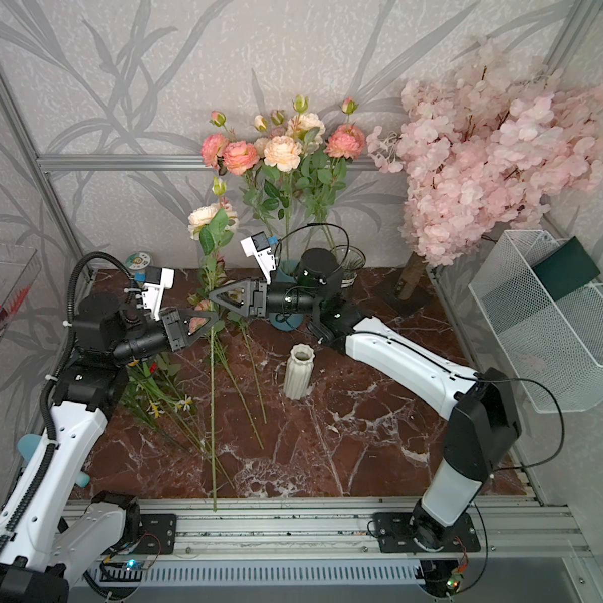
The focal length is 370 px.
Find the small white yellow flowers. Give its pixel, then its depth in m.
(152, 410), 0.853 m
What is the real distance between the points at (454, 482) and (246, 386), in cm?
51.8
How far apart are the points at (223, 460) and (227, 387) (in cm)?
18.3
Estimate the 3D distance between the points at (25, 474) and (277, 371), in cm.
65.3
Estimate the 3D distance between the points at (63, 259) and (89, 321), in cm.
75.5
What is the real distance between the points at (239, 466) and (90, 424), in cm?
45.8
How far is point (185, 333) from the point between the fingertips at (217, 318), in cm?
6.6
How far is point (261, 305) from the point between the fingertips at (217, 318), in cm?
8.3
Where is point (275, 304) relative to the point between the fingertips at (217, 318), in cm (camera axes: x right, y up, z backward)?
10.1, 2.5, 0.5
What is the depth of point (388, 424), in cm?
90.3
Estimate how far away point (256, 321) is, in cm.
110.4
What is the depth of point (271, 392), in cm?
95.8
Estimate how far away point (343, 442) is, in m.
0.873
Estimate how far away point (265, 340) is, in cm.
105.5
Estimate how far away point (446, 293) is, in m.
1.230
